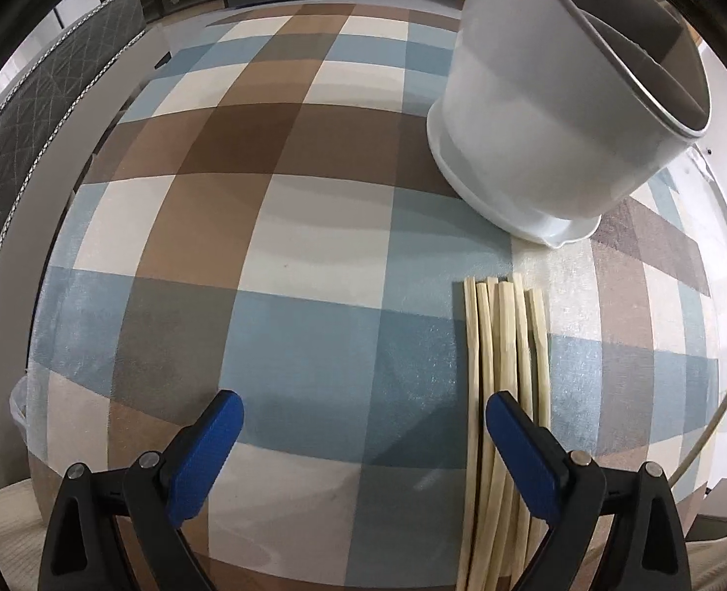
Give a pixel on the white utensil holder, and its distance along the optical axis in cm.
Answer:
(551, 140), 7.9 cm

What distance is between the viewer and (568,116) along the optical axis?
0.07 m

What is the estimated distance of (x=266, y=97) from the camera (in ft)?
0.54

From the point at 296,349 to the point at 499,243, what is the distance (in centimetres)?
10.7

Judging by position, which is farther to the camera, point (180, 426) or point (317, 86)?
point (317, 86)

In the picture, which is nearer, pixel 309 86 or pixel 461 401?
pixel 461 401

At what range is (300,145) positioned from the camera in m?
0.15

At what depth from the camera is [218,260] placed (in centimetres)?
12.7

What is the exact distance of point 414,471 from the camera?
10.6 centimetres

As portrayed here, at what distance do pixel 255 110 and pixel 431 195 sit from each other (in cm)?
12.4

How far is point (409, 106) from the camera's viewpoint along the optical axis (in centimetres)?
16.6

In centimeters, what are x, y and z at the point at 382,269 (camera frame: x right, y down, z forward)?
(0.8, -1.1, 13.0)

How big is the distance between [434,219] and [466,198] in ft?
0.06

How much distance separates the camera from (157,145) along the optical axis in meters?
0.15

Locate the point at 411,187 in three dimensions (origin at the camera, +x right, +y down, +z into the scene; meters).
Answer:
(0.024, -0.055, 0.145)

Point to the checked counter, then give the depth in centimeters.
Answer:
[315,254], 13.1 centimeters

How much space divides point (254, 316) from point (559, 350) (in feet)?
0.47

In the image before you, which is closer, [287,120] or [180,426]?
[180,426]

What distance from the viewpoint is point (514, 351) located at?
0.12m
